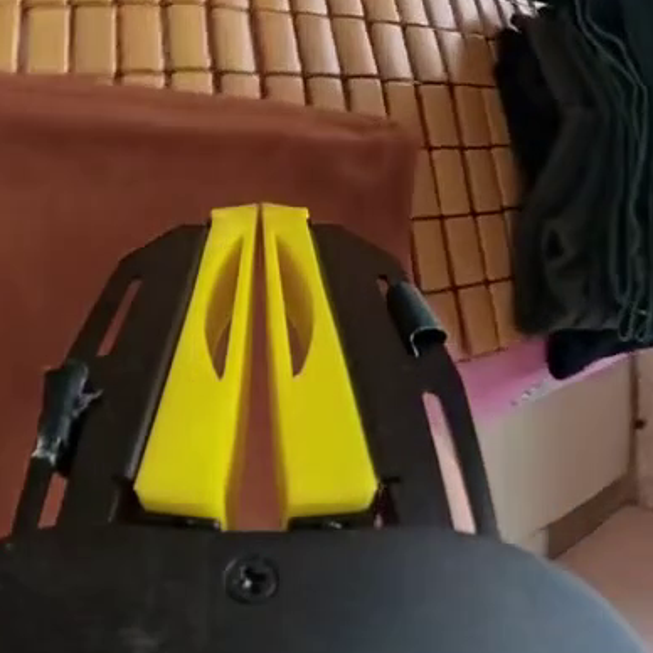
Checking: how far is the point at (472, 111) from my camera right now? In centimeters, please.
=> 28.0 cm
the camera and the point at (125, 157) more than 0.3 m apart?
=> no
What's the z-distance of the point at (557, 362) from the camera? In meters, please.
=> 0.310 m
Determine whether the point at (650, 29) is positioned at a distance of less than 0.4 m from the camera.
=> yes
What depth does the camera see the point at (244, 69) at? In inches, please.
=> 8.6 in
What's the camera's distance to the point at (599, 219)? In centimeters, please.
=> 25.9 cm
